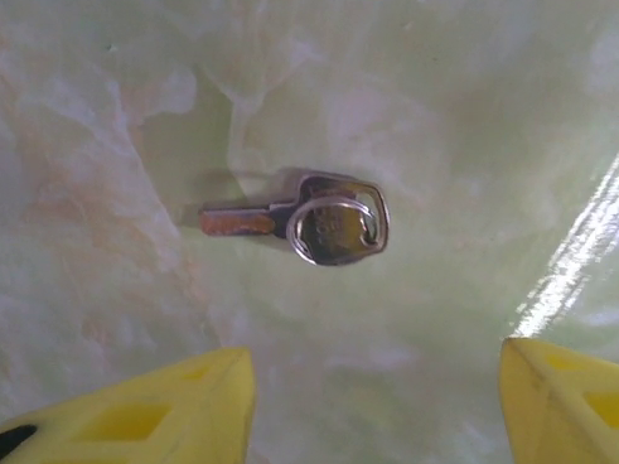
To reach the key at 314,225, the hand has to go left.
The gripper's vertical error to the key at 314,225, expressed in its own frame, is 0.3 inches up.
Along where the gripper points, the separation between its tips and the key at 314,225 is 1.6 inches.
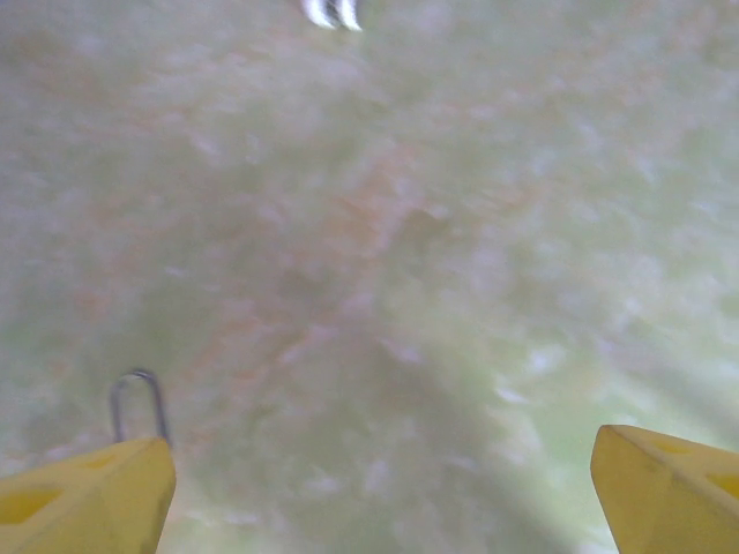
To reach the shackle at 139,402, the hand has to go left.
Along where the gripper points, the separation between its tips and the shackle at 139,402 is 6.6 inches.
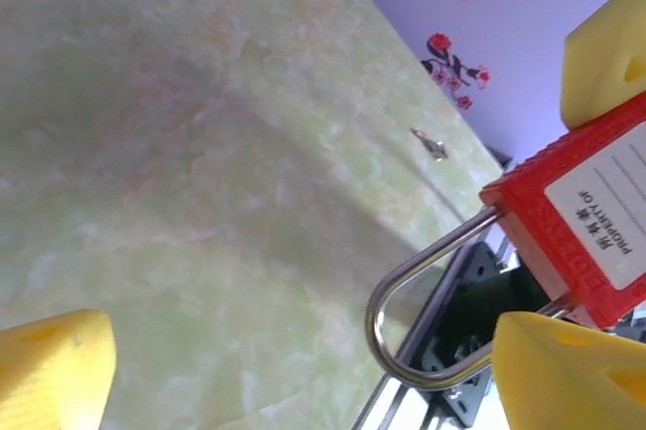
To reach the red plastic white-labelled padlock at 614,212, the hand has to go right.
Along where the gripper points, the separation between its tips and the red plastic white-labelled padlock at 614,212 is 0.9 inches.
